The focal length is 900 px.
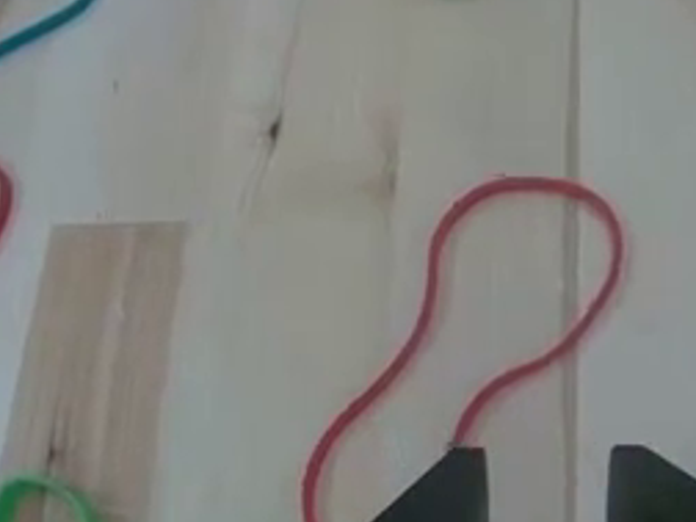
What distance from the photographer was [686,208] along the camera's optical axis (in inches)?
7.72

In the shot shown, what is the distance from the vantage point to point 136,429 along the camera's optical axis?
21.1 cm

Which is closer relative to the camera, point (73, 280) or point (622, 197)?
point (622, 197)

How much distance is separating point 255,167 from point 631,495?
0.158 metres

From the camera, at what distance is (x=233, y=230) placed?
0.226 m

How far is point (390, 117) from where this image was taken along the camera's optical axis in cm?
22.7

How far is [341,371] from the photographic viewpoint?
0.203 m

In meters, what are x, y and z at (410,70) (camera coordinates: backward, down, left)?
(-0.231, -0.048, -0.016)

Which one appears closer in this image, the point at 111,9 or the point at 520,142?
the point at 520,142

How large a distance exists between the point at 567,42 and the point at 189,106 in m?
0.099

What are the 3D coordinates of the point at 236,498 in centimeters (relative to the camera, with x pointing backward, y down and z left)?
(-19.7, 5.2, 2.4)

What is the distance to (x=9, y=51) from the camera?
0.270 m

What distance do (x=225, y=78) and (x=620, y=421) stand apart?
0.136m

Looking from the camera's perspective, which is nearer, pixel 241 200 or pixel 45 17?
pixel 241 200

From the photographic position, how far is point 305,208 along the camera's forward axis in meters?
0.223

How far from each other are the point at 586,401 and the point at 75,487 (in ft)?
0.380

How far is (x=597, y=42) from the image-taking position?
0.220m
